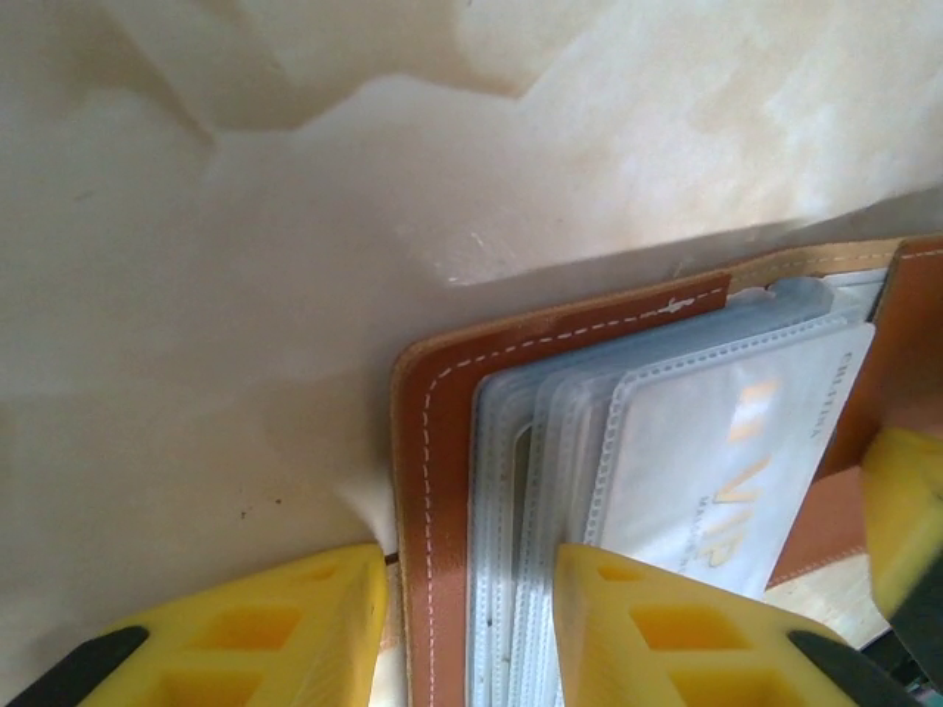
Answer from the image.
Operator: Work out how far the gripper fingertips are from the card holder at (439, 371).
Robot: 1.5 inches.
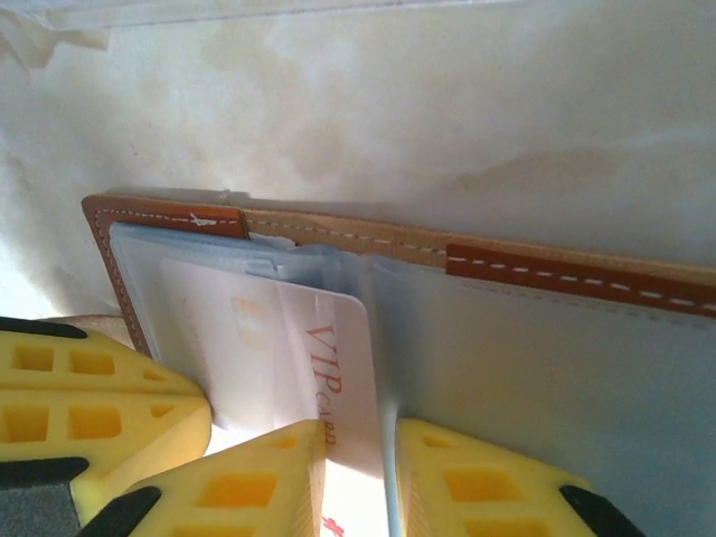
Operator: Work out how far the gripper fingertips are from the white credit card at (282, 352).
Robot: 1.0 inches.
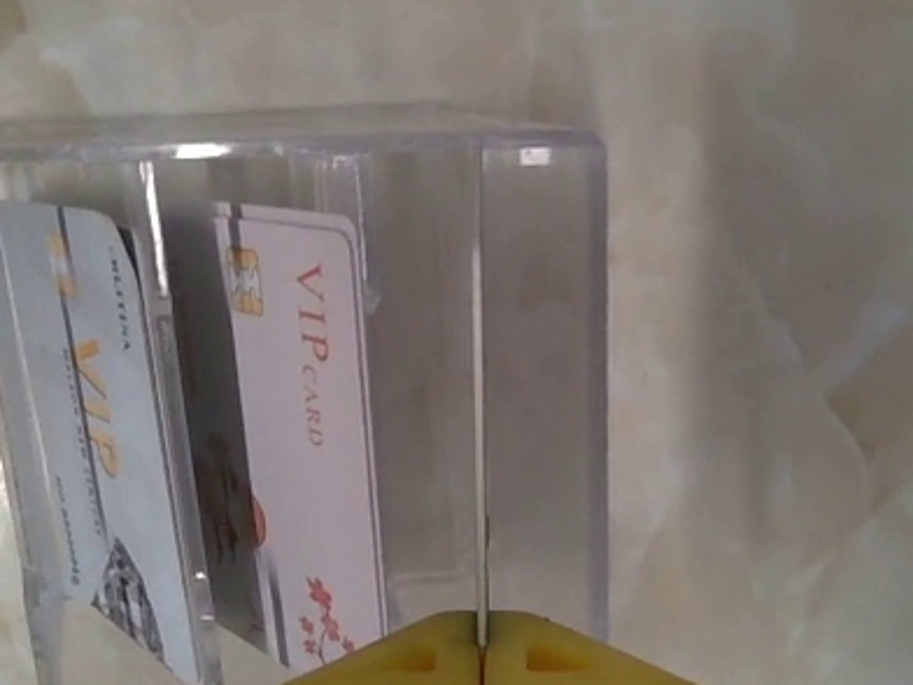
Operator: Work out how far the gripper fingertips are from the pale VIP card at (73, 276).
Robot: 4.2 inches.
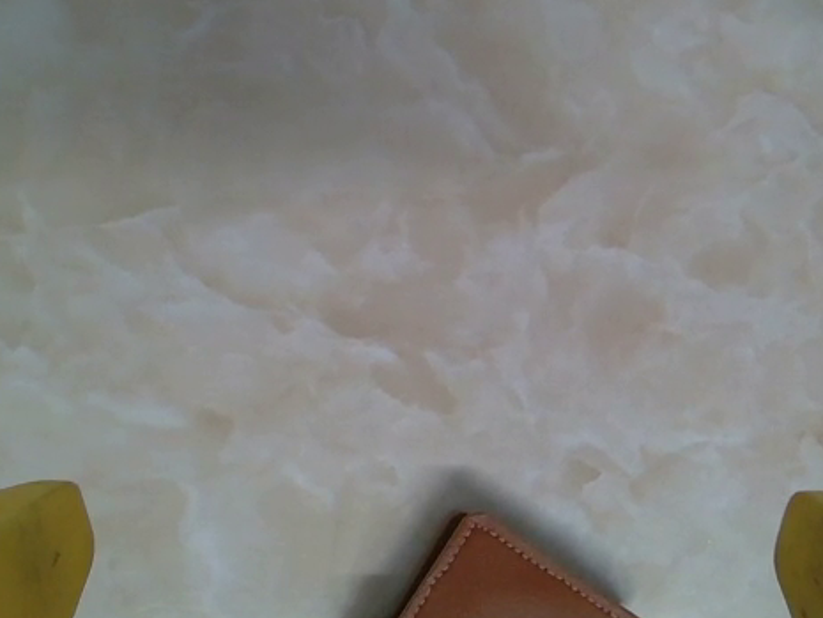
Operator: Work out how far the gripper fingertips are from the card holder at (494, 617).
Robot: 5.3 inches.
